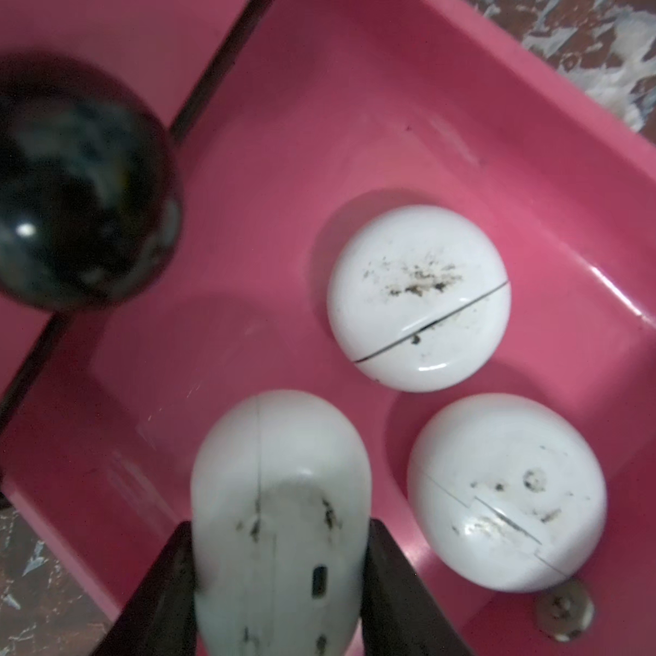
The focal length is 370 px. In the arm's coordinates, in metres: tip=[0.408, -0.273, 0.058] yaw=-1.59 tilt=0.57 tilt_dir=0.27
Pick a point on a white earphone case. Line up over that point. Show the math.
White earphone case: pixel (281, 484)
Spot straight below the gripper: (278, 534)
Offset right in the picture ≈ 0.006 m
Offset up in the picture ≈ 0.020 m
Picture right, in the arm's axes = (cos(yaw), sin(yaw)) = (cos(-1.59), sin(-1.59)) = (-0.019, -1.000)
Picture up, in the arm's axes = (-sin(yaw), cos(yaw)) = (1.000, -0.019)
Move = offset right * picture right + offset up * picture up = 0.006 * (-0.019, -1.000) + 0.020 * (1.000, -0.019) = (0.020, -0.006) m
New position = tip + move = (0.408, -0.273) + (0.020, -0.006) = (0.428, -0.279) m
Length of the move = sqrt(0.020^2 + (-0.006)^2) = 0.021 m
Lined up already (within 0.02 m)? 0.021 >= 0.02, so no
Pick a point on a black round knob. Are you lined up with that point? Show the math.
Black round knob: pixel (50, 188)
Spot straight below the gripper: (278, 534)
Offset right in the picture ≈ -0.013 m
Offset up in the picture ≈ 0.061 m
Picture right, in the arm's axes = (cos(yaw), sin(yaw)) = (cos(-1.59), sin(-1.59)) = (-0.019, -1.000)
Picture up, in the arm's axes = (-sin(yaw), cos(yaw)) = (1.000, -0.019)
Move = offset right * picture right + offset up * picture up = -0.013 * (-0.019, -1.000) + 0.061 * (1.000, -0.019) = (0.061, 0.012) m
New position = tip + move = (0.408, -0.273) + (0.061, 0.012) = (0.469, -0.261) m
Length of the move = sqrt(0.061^2 + 0.012^2) = 0.062 m
Lined up (within 0.02 m)? 0.062 >= 0.02, so no
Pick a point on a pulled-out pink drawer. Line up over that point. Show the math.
Pulled-out pink drawer: pixel (265, 170)
Spot straight below the gripper: (278, 534)
Offset right in the picture ≈ -0.008 m
Offset up in the picture ≈ 0.103 m
Picture right, in the arm's axes = (cos(yaw), sin(yaw)) = (cos(-1.59), sin(-1.59)) = (-0.019, -1.000)
Picture up, in the arm's axes = (-sin(yaw), cos(yaw)) = (1.000, -0.019)
Move = offset right * picture right + offset up * picture up = -0.008 * (-0.019, -1.000) + 0.103 * (1.000, -0.019) = (0.103, 0.006) m
New position = tip + move = (0.408, -0.273) + (0.103, 0.006) = (0.511, -0.267) m
Length of the move = sqrt(0.103^2 + 0.006^2) = 0.103 m
Lined up already (within 0.02 m)? 0.103 >= 0.02, so no
